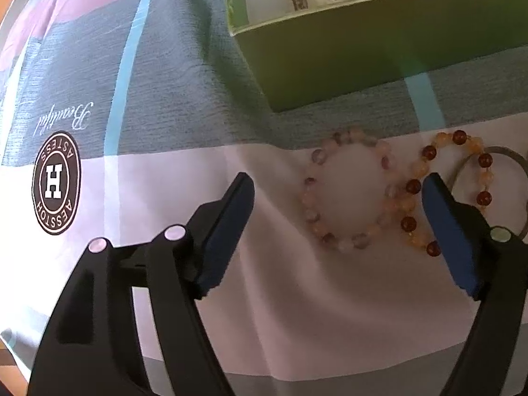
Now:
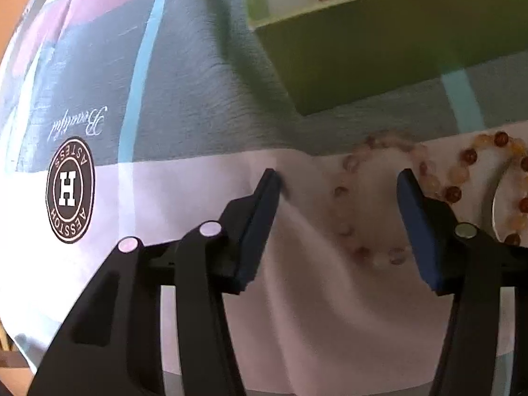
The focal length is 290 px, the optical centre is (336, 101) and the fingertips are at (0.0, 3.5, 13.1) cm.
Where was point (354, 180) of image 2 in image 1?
[322, 172]
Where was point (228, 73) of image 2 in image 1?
[208, 73]
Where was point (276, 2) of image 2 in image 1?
[255, 9]
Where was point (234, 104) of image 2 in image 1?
[212, 102]
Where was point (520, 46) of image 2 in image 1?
[483, 52]
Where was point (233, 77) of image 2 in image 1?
[212, 77]
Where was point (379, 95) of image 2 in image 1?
[347, 95]
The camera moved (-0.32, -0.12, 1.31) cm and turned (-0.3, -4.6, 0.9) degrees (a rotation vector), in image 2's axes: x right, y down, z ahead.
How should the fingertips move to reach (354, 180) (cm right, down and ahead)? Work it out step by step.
Match in image 1: (322, 172)
Lens distortion: small
Without the rotation = (322, 172) rotated by (0.3, 4.6, -0.9) degrees = (346, 170)
Disparity in y = 170 − 180 = -10 px
Pixels from centre = 170 − 101 = 69 px
Depth = (focal length × move down − pixels from centre × move ahead) / disparity = (290 × (-0.12) − 69 × 1.31) / (-10) = (-34.8 − 90.39) / (-10) = -125.19 / (-10) = 12.5 cm
Right of the camera = (x − centre x) × depth / focal length = (354 − 336) × 12.5 / 290 = 0.8 cm
Down from the camera = (y − centre y) × depth / focal length = (180 − 101) × 12.5 / 290 = 3.4 cm
From the fingertips = (right, down, depth) − fingertips = (0.8, 3.4, 12.5) − (0.0, 3.5, 13.1) = (0.8, -0.1, -0.6) cm
Would the fingertips close on that exact spot? yes
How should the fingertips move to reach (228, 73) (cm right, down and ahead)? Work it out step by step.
Match in image 1: (208, 73)
Lens distortion: small
Without the rotation = (208, 73) rotated by (0.3, 4.6, -0.9) degrees = (234, 74)
Disparity in x = 234 − 228 = 6 px, too small to triangulate
Depth ≈ 14.8 cm
Right of the camera ≈ -5.8 cm
Down from the camera ≈ -1.5 cm
From the fingertips = (right, down, depth) − fingertips = (-5.8, -1.5, 14.8) − (0.0, 3.5, 13.1) = (-5.8, -5.0, 1.7) cm
Would the fingertips close on that exact spot? no
